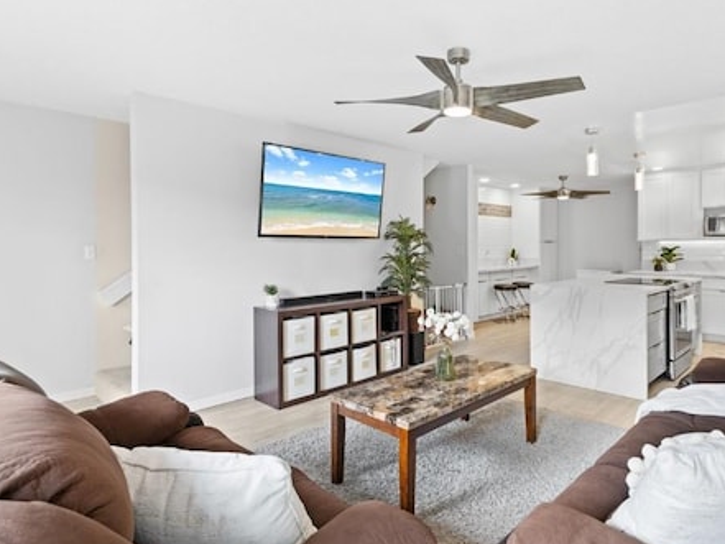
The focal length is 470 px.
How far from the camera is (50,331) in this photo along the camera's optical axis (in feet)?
13.3

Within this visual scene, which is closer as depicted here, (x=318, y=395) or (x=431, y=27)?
(x=431, y=27)

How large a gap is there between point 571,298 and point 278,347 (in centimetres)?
256

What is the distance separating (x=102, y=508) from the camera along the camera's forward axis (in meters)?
0.81

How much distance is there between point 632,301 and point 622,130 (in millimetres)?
1617

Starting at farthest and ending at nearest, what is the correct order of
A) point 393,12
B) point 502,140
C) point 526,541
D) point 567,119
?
point 502,140
point 567,119
point 393,12
point 526,541

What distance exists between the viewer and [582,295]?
3986mm

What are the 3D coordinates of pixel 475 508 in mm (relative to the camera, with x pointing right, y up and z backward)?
(546, -1114, -2222)

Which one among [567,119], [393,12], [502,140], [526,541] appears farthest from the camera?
[502,140]

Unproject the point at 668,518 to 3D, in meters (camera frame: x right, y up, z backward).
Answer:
(0.69, -0.55, -1.00)

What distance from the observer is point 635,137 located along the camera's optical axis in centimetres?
426

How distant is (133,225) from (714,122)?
477 centimetres

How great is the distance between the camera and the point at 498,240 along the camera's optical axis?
27.9 ft

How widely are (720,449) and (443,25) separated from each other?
2.04m

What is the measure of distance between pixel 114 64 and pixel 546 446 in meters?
3.47

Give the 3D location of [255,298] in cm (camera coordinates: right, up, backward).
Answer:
(-88, -22, -422)

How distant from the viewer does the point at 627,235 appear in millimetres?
7563

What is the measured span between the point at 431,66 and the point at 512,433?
230 centimetres

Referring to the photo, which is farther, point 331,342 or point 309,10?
point 331,342

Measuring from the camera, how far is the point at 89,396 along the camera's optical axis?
4226mm

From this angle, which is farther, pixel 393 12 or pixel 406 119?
pixel 406 119

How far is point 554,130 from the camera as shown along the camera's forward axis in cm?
412

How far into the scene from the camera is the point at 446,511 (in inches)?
87.3
